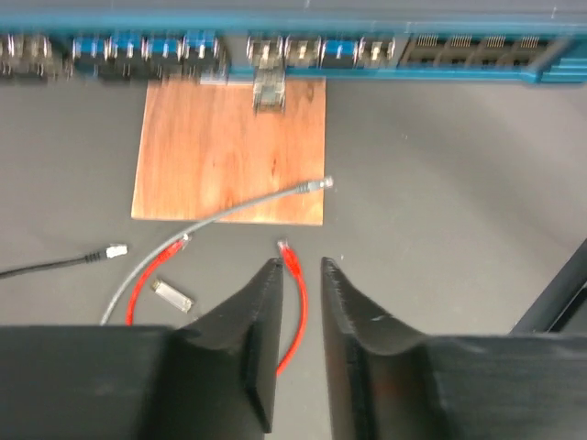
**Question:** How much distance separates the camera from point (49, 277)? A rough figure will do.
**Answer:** Approx. 0.41 m.

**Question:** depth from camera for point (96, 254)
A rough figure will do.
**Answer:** Approx. 0.40 m.

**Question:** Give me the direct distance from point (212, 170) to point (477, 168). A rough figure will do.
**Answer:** Approx. 0.32 m.

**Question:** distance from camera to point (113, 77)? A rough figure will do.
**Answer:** Approx. 0.15 m.

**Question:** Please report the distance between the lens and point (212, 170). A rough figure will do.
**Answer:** Approx. 0.42 m.

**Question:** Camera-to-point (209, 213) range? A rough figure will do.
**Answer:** Approx. 0.41 m.

